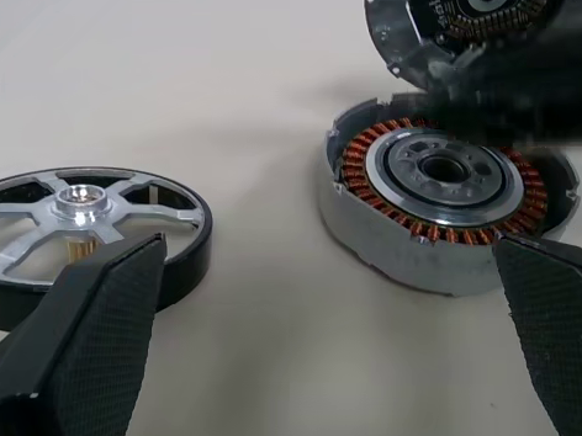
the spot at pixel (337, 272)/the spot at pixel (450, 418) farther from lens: the spot at pixel (337, 272)
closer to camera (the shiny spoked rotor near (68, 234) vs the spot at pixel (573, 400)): the spot at pixel (573, 400)
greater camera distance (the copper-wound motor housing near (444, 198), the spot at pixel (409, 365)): the copper-wound motor housing near (444, 198)
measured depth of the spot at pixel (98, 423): 2.7 inches
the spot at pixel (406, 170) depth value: 7.2 inches
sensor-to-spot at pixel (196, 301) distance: 6.4 inches
